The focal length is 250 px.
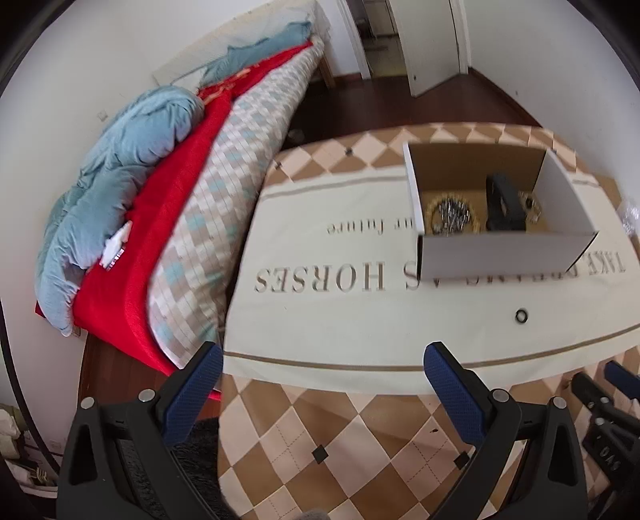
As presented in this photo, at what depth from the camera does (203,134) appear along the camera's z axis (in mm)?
467

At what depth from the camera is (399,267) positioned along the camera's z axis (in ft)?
0.758

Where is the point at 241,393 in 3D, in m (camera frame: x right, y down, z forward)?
(-0.081, 0.123, 0.215)

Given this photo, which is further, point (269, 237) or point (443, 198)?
point (269, 237)

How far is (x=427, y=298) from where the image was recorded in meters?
0.208

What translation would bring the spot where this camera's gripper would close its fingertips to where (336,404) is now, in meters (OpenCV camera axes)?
(0.013, 0.078, 0.057)

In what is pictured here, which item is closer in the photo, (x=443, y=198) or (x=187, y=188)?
(x=443, y=198)

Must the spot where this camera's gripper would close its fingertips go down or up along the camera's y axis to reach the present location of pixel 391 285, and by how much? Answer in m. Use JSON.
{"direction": "up", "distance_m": 0.022}

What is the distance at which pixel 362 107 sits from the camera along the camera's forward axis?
128.7cm

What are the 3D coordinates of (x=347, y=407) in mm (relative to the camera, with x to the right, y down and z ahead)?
(21, 114, 183)

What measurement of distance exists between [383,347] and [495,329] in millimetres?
104

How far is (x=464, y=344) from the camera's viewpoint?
0.579 feet

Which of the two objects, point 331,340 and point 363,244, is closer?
point 331,340

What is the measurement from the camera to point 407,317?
20.6 cm

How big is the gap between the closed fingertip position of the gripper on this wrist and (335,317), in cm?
9.7

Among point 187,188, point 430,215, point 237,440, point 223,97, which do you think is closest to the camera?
point 237,440

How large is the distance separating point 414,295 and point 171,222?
371mm

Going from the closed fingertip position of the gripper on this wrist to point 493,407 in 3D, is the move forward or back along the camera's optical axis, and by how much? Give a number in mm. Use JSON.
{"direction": "back", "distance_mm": 74}

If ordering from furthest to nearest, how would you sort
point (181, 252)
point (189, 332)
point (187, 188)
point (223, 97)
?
point (223, 97), point (187, 188), point (181, 252), point (189, 332)

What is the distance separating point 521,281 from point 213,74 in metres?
2.058

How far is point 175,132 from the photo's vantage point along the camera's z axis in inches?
18.60

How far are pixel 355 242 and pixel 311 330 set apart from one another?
10.3 cm

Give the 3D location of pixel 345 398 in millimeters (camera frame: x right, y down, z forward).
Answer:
(20, 107, 187)

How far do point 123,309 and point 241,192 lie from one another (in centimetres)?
28.5

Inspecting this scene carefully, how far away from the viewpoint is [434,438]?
147 mm

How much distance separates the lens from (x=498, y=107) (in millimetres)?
970

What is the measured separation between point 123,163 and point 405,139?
2.295 feet
